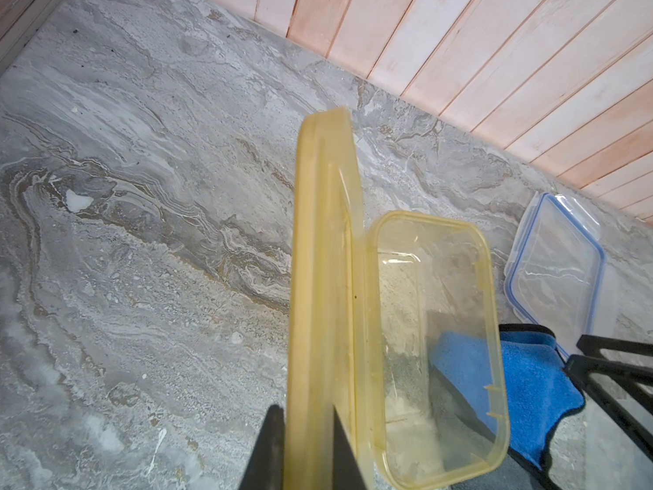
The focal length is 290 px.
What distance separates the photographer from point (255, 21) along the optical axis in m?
0.400

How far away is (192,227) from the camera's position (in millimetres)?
277

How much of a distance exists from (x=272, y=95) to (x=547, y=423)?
1.465 feet

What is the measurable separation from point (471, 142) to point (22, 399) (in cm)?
59.8

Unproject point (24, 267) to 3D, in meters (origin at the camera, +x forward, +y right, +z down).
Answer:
(0.215, -0.239, 0.017)

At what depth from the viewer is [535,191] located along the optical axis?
1.705 feet

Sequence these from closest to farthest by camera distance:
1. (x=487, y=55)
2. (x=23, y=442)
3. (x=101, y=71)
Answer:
(x=23, y=442)
(x=101, y=71)
(x=487, y=55)

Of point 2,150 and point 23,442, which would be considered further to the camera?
point 2,150

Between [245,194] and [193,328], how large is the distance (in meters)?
0.136

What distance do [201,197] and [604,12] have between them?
522 mm

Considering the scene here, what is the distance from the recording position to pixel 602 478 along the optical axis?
0.375 metres

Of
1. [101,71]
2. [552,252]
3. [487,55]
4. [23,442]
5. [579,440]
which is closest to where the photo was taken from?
[23,442]

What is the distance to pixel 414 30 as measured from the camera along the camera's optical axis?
16.36 inches

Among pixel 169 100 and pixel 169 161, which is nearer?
pixel 169 161

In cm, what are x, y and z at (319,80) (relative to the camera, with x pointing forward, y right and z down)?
(40.8, -1.2, -21.0)

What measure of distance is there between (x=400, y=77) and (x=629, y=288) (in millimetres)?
505

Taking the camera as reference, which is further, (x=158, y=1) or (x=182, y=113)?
(x=158, y=1)

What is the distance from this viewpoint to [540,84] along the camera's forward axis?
1.541ft

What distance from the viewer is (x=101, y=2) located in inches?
12.45

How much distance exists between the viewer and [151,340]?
0.234 metres

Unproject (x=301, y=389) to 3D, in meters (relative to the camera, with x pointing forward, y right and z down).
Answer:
(0.070, -0.006, 0.033)

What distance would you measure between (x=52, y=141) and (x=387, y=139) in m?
0.377

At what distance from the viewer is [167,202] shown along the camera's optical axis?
0.903 feet
